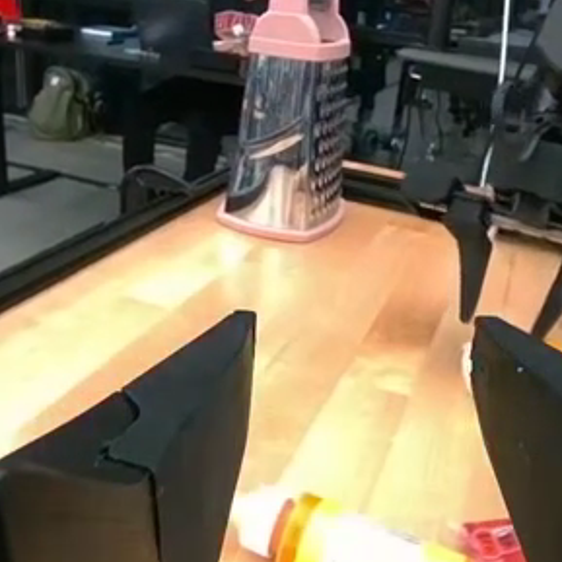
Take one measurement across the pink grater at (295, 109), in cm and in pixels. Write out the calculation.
True size ≈ 11.0 cm
Edge pixels: (242, 105), (349, 114)
Apparent size = sqrt((349 - 242)^2 + (114 - 105)^2) = 107 px
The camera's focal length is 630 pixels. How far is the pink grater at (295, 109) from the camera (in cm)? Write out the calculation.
Depth = focal length * true size / apparent size = 630 * 11.0 / 107 = 64.8 cm
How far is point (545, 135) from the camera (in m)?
0.394
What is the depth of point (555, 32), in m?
0.382
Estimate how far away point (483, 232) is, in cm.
44.0
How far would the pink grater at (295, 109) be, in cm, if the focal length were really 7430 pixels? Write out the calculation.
Depth = focal length * true size / apparent size = 7430 * 11.0 / 107 = 763.8 cm
